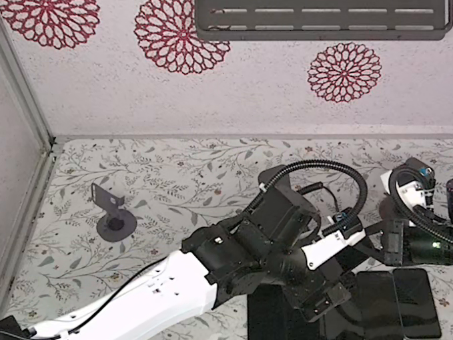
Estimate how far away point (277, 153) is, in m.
1.220
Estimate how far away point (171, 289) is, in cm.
50.6
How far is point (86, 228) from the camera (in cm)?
107.1
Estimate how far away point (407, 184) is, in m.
0.709
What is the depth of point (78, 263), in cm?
101.5
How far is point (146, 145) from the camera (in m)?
1.231
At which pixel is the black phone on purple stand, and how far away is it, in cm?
(267, 325), 92.3 cm
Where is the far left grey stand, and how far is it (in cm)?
(118, 224), 106.4 cm
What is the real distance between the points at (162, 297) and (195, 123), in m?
0.813
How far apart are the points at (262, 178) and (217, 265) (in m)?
0.451
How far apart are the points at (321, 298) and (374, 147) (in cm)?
64.3
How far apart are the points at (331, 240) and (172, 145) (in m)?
0.677
